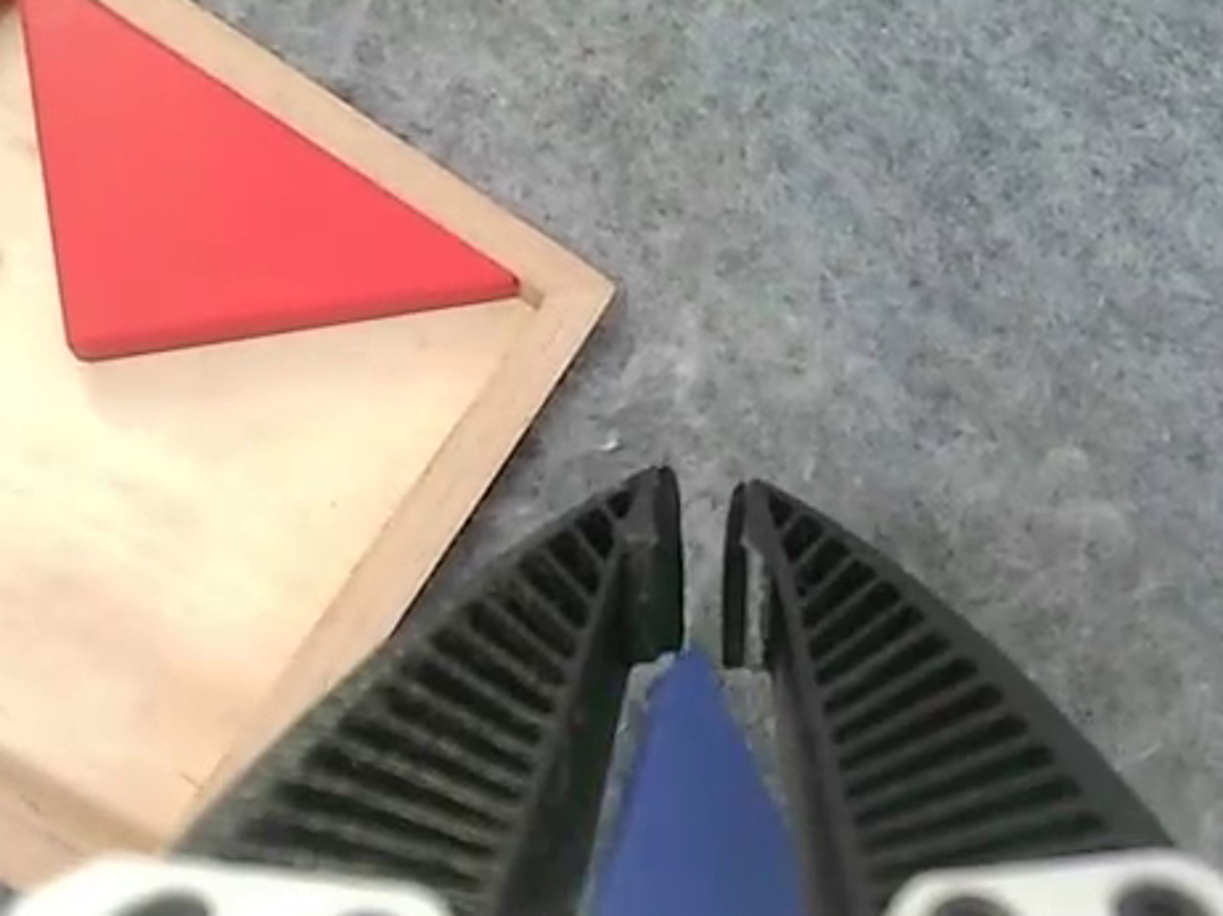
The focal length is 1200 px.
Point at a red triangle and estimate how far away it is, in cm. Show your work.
Pixel: (205, 226)
Edges: (116, 356), (271, 117)
Apparent size = √((271 - 116)² + (356 - 117)²) = 285 px
Physical size ≈ 4.5 cm
Distance from the camera = focal length × physical size / apparent size = 1200 × 4.5 / 285 = 18.9 cm
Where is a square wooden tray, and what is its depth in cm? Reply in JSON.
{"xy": [168, 544], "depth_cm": 18.2}
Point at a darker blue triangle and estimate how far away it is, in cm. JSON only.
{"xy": [697, 874], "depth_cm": 19.4}
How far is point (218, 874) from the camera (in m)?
0.073
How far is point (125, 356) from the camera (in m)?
0.187
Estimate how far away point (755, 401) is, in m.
0.220
